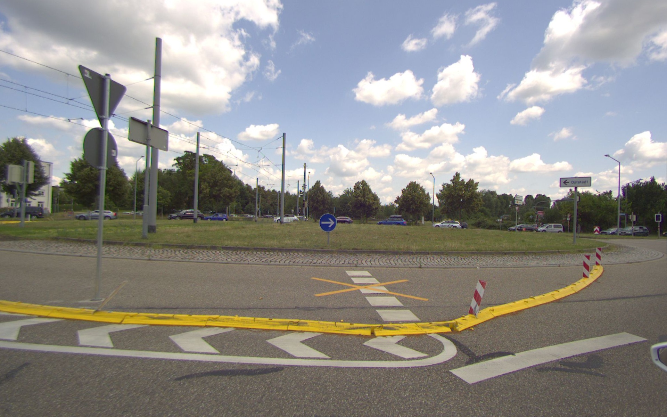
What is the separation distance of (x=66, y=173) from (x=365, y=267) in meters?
62.8

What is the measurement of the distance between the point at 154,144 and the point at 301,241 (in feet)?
21.9

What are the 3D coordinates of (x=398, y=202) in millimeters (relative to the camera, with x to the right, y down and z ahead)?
(12801, -1651, 69935)

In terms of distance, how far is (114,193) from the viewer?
54.9 meters

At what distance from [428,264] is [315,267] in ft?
9.47

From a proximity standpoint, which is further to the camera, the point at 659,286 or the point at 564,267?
the point at 564,267

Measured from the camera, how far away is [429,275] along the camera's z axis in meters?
7.35

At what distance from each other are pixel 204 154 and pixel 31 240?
218ft

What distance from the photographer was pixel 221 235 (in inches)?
509

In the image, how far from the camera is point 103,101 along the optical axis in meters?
5.10

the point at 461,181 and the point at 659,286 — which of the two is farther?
the point at 461,181

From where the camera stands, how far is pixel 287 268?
24.9 feet

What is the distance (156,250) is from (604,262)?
12758 mm

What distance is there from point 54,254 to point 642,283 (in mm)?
13547

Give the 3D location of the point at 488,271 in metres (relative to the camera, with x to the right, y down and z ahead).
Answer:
(3.51, 1.35, 7.85)

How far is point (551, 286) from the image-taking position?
630 cm

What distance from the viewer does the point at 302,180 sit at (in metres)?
50.8

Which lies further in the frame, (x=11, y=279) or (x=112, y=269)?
(x=112, y=269)

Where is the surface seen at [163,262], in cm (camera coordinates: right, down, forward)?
(-394, 114, 783)

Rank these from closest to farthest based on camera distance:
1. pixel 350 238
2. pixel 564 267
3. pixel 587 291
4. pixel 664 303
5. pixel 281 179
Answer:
pixel 664 303 < pixel 587 291 < pixel 564 267 < pixel 350 238 < pixel 281 179

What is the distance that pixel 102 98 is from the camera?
203 inches

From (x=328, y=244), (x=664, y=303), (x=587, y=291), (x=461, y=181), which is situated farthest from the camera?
(x=461, y=181)

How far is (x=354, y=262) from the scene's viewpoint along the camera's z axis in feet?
27.8
